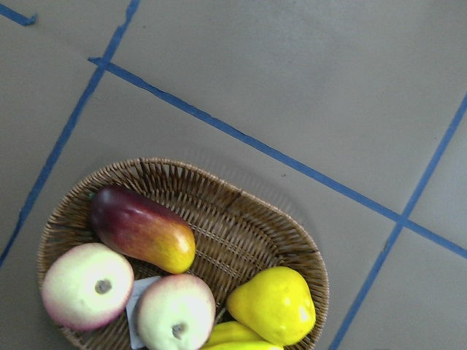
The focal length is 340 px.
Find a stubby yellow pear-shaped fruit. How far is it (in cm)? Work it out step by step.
Location: (273, 304)
Opposite edges: (250, 279), (306, 334)
Apparent size = sqrt((306 - 250)^2 + (334 - 279)^2) = 78 px
True size ≈ 7.8 cm
Distance from the camera = focal length * true size / apparent size = 340 * 7.8 / 78 = 34.0 cm
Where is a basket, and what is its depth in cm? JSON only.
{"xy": [245, 236], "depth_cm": 38.7}
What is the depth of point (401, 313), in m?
0.424
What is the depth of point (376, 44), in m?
0.400
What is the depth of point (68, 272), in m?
0.308
